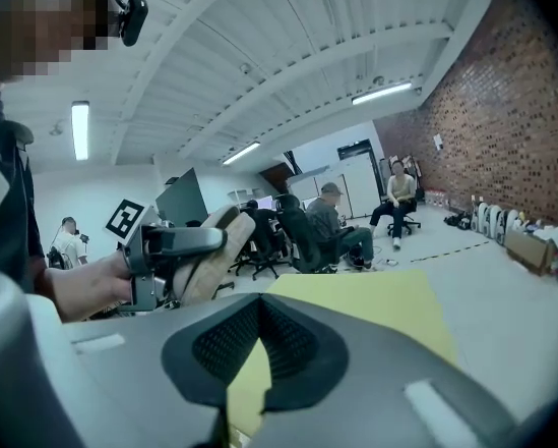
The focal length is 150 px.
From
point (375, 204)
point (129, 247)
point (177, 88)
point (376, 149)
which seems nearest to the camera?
point (129, 247)

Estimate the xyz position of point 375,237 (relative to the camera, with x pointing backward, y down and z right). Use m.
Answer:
(-2.690, 0.268, 1.831)

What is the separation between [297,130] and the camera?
353.4 centimetres

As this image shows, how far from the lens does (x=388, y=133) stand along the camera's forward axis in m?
4.957

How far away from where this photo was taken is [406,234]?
2.325 metres

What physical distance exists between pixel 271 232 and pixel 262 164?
306.1 centimetres

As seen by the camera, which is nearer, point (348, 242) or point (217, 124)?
point (348, 242)

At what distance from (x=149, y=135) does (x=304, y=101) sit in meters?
3.074

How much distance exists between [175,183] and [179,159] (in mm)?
2095

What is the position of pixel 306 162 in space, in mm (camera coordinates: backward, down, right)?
(-5526, -2310, 1060)

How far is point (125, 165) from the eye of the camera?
6.977 feet

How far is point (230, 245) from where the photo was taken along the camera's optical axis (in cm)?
19.0

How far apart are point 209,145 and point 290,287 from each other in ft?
12.552

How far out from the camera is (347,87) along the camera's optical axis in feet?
7.415

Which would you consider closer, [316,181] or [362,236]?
[362,236]

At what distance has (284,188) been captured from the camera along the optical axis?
200.55 inches

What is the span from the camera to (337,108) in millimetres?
2825

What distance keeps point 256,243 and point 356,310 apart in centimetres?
210.5

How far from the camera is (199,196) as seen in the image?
1.510 metres

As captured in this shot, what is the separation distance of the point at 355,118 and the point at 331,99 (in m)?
0.826

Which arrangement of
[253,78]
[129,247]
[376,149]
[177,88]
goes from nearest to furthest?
[129,247] → [177,88] → [253,78] → [376,149]

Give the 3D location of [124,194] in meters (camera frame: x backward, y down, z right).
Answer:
(-2.101, -0.541, -2.972)
